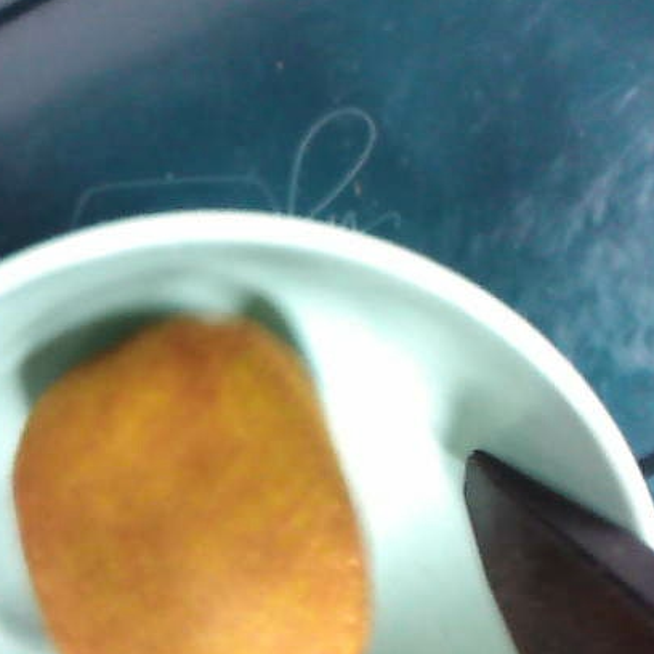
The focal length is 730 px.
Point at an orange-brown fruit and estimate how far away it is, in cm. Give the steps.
Position in the image: (185, 531)
Edge pixels: (15, 500), (350, 500)
Apparent size = 350 - 15 = 335 px
Actual size ≈ 5.1 cm
Depth = focal length * actual size / apparent size = 730 * 5.1 / 335 = 11.1 cm
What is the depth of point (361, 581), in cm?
10.9
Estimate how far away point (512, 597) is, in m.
0.106
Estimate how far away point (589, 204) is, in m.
0.152
